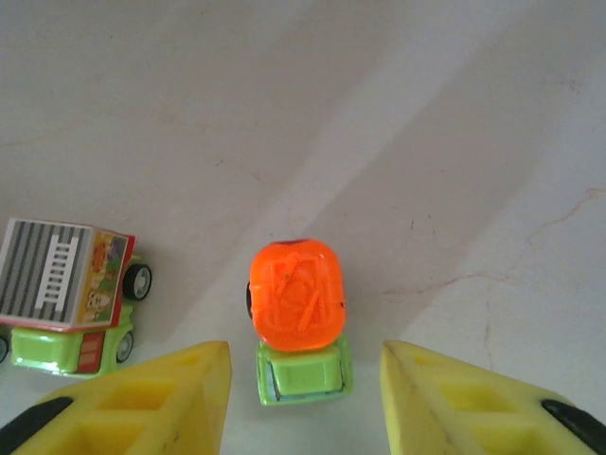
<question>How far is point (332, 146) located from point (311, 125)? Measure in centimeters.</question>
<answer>1.2 cm</answer>
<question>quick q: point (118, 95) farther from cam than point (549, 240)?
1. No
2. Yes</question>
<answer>2.</answer>
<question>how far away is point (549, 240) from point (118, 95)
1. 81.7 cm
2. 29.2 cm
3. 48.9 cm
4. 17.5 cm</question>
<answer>4.</answer>
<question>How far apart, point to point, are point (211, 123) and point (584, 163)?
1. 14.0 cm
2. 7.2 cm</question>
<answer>1.</answer>
